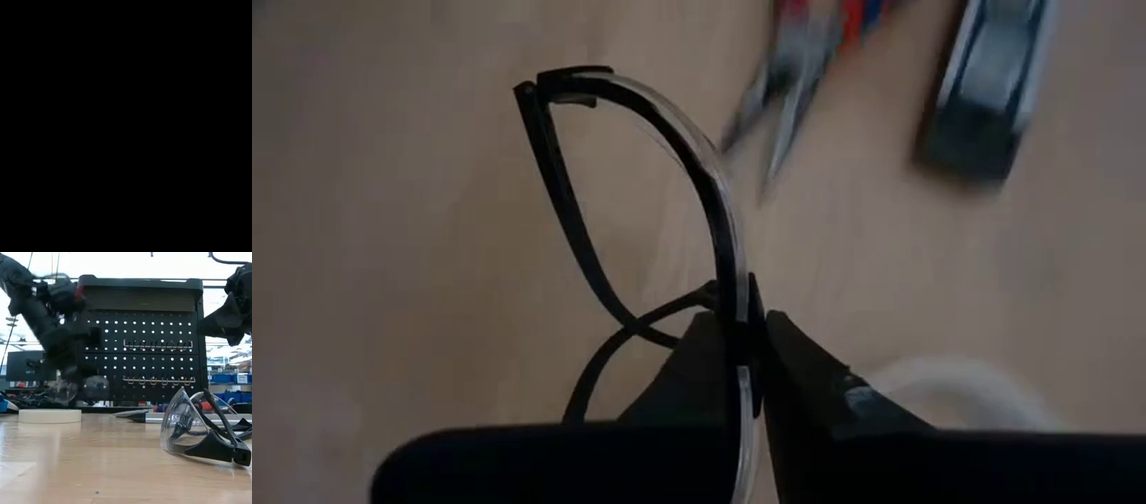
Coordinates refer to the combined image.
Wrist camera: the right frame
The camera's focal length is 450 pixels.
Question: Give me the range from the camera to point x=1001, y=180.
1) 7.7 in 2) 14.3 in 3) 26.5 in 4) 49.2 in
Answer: 1)

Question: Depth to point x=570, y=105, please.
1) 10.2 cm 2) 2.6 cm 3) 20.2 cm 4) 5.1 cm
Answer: 3)

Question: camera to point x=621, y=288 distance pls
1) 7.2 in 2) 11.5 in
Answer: 1)

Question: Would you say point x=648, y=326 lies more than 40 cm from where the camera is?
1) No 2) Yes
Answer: 1)

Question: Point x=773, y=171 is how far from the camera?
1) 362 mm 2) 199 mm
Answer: 2)

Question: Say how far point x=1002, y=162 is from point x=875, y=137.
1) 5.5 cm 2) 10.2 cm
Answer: 1)

